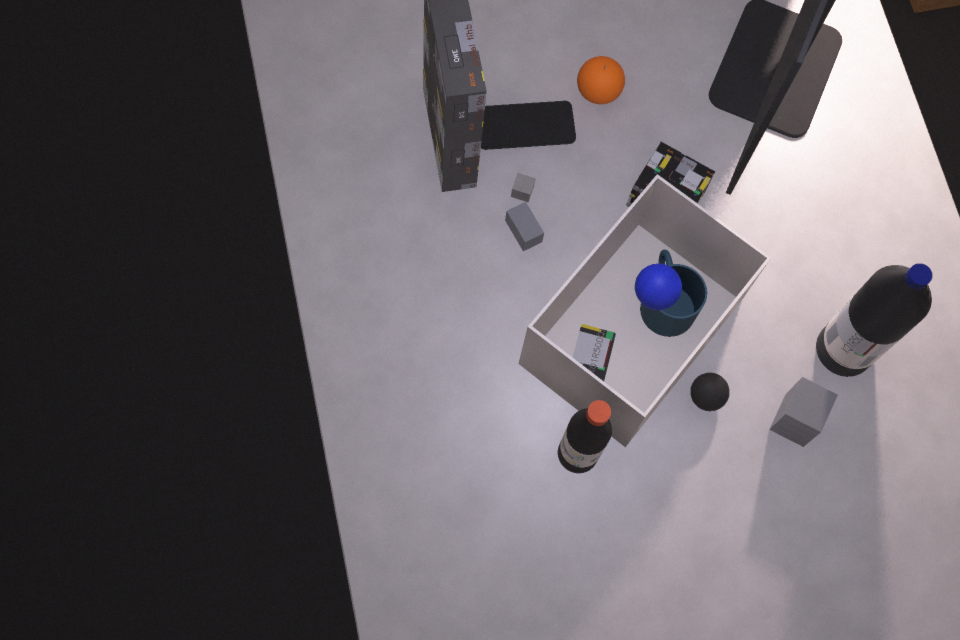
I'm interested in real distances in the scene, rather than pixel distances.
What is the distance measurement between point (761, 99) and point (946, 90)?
3.244ft

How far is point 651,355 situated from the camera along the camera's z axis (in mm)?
1919

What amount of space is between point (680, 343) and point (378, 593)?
57.9cm

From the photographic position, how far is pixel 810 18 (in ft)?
5.31

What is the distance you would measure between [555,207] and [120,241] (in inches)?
42.16

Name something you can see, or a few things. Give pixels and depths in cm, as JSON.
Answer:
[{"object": "box", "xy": [453, 91], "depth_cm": 171.3}, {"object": "mug", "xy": [684, 307], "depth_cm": 194.3}]

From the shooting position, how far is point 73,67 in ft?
9.07

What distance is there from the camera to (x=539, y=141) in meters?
2.02

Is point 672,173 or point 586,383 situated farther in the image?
point 672,173

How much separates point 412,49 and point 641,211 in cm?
47.4

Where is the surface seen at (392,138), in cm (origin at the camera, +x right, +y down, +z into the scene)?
(-13.8, -28.6, 202.2)

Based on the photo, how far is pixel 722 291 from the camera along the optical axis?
6.427ft

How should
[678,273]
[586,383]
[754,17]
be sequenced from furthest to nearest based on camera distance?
[754,17], [678,273], [586,383]

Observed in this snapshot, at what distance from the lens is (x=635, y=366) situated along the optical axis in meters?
1.91

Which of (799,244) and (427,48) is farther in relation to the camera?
(799,244)

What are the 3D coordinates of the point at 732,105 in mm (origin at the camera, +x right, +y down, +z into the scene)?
(405, -344, 2059)

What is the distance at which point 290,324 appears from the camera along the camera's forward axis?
2.60 meters

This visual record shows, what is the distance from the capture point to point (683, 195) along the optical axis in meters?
1.82
